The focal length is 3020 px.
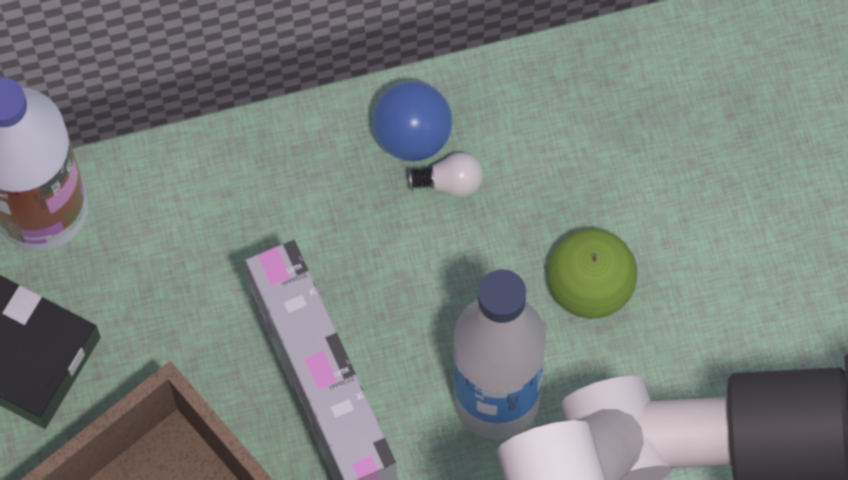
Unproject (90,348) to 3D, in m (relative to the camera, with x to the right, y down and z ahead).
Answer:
(-0.232, 0.076, 2.104)

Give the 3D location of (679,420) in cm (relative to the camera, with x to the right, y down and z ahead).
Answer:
(15.3, 10.8, 181.3)

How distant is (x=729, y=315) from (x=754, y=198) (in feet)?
0.29

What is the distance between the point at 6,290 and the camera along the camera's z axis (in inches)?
82.60

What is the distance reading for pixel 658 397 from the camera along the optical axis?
210.0 centimetres

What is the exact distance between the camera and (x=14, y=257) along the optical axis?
7.015 feet

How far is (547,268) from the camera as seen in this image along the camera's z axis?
6.996 ft

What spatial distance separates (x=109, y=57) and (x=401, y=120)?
49.2 cm

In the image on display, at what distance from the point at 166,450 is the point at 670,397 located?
1.153ft

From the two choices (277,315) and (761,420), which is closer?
(761,420)

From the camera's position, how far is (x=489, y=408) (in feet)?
6.63

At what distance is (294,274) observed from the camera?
80.13 inches

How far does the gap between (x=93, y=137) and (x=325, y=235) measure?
59.1cm

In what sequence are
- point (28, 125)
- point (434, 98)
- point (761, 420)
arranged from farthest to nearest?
point (434, 98), point (28, 125), point (761, 420)

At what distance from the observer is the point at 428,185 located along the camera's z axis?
2.13 meters

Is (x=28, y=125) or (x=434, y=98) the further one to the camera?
(x=434, y=98)

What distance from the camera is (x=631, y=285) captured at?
208.5 cm

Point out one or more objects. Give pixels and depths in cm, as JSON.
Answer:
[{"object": "bulb", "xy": [450, 175], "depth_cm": 212.6}, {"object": "bottle", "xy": [498, 358], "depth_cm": 194.2}]
